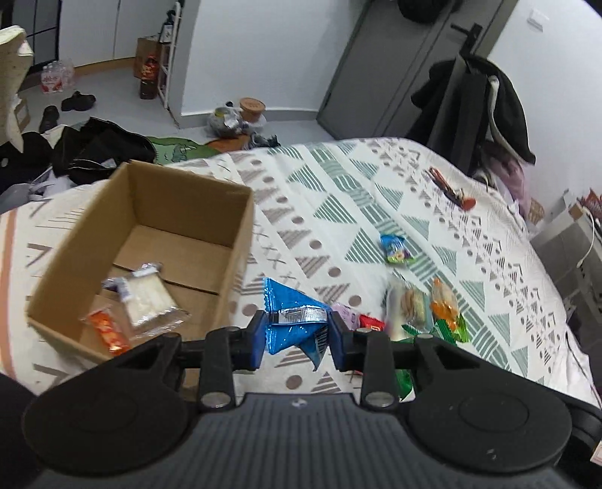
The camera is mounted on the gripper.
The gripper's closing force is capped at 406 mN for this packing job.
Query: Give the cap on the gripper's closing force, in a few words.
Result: 406 mN
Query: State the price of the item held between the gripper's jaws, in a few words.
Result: Can't tell from the photo.
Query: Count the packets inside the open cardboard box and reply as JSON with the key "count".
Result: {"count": 2}
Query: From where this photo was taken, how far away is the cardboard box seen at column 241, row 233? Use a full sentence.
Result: Seen from the camera, the cardboard box seen at column 241, row 233 lies at a depth of 23.7 centimeters.
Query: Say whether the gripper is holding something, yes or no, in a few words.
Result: Yes, it is holding something.
